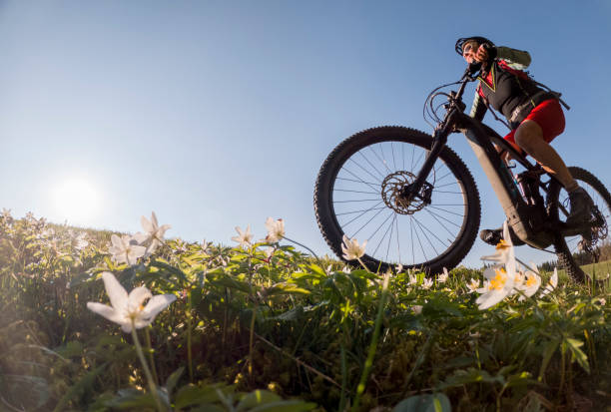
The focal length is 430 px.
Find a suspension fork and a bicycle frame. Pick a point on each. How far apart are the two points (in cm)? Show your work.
Suspension fork: at (427, 163), depth ≈ 199.3 cm
Bicycle frame: at (493, 170), depth ≈ 204.9 cm
Offset in the image plane ≈ 33.3 cm
Depth offset = 204.9 - 199.3 = 5.6 cm
Distance = √(offset in the image plane² + depth offset²) = √(33.3² + 5.6²) = 33.8 cm
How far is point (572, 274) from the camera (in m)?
2.196
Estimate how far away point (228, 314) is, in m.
0.860
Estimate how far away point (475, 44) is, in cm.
215.7
